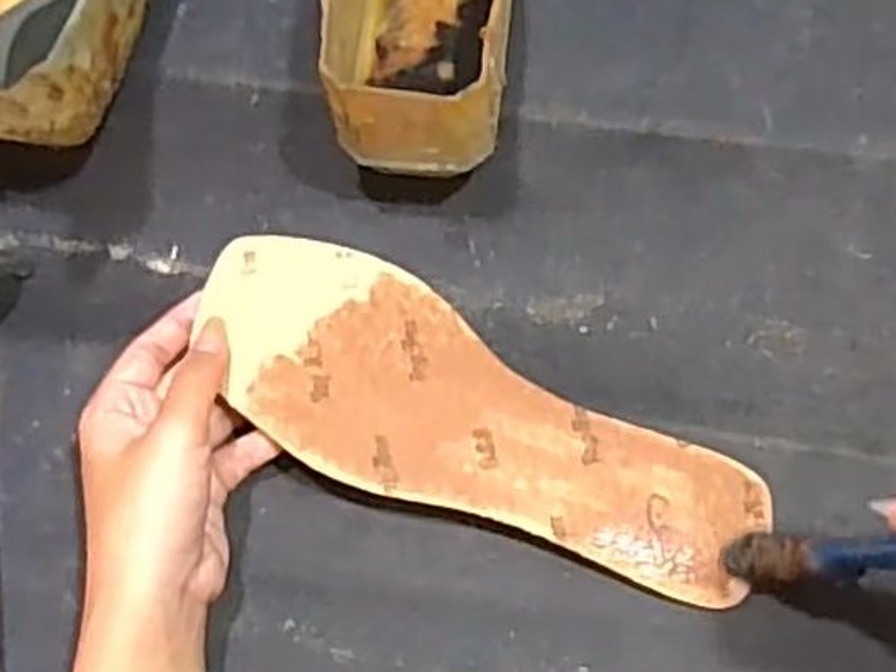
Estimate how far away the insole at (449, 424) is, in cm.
41.7
